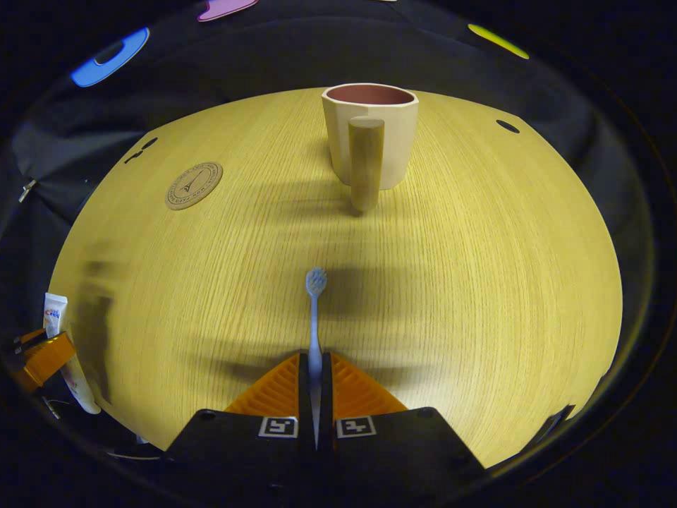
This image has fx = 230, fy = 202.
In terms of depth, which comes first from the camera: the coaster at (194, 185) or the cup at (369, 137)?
The cup is closer to the camera.
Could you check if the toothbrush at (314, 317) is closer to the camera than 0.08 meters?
No.
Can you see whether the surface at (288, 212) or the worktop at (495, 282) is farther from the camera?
The surface at (288, 212) is the more distant one.
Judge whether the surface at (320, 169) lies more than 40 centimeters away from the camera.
No.
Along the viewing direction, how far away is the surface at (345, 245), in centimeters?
Depth: 17.9 centimeters.
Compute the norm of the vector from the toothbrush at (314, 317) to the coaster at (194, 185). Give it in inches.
It's about 9.5 inches.
